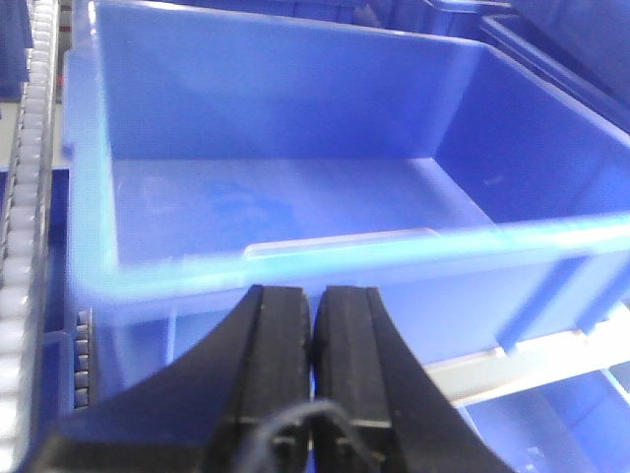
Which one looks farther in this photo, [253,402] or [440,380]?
[440,380]

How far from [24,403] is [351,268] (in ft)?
0.89

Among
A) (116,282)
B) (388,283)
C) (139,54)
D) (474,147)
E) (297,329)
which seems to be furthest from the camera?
(474,147)

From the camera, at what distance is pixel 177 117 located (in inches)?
20.40

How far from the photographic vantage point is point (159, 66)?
18.75 inches

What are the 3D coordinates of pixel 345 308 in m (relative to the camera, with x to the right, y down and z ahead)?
(0.009, 0.020, 0.105)

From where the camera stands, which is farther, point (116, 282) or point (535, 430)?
point (535, 430)

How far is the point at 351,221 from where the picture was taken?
1.769 feet

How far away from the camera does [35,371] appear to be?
0.38 metres

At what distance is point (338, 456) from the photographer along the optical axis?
0.241 ft

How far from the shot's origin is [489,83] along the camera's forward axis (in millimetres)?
600

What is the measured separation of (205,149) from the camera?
555mm

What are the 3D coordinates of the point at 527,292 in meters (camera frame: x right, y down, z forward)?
(0.169, 0.059, 0.372)

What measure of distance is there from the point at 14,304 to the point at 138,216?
12.6 cm

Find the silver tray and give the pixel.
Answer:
(340,240)

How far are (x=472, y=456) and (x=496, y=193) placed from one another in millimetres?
580

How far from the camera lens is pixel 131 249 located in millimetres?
443

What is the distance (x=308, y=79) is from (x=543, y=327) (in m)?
0.34
